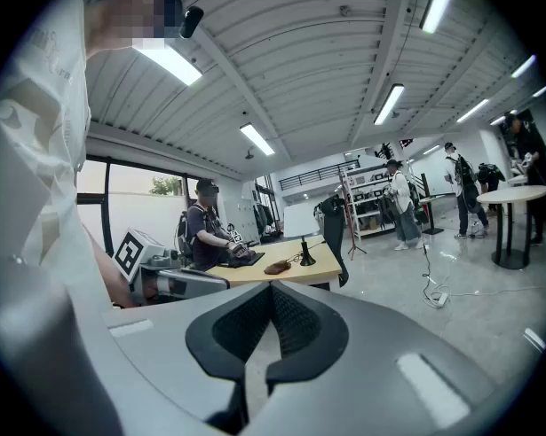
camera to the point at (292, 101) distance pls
Somewhere near 5.8 ft.

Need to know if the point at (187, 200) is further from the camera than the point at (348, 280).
yep

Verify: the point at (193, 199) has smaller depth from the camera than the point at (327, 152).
yep

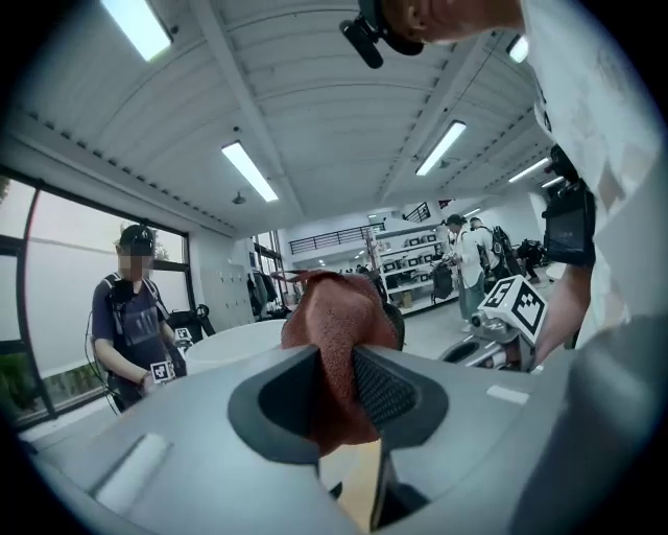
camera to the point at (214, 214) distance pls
Somewhere near 8.8 ft.

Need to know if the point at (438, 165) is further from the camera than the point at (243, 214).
nope

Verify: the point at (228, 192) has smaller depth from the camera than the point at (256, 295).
yep

